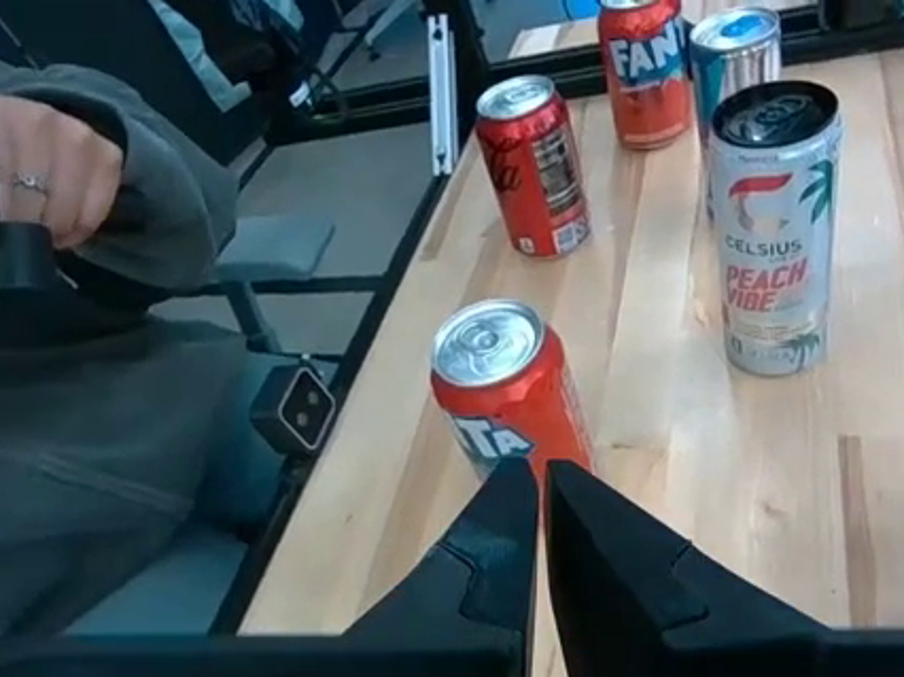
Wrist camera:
Q: Measure the width of the silver canned beverage located at (775,124) from the image. (in cm) Just the number.
A: 5.4
Q: Estimate the actual length of the silver canned beverage located at (775,124). (in cm) Just the number.
A: 15.9
Q: How far is the grey hoodie from where the picture was taken in cm? Just the number.
A: 52.0
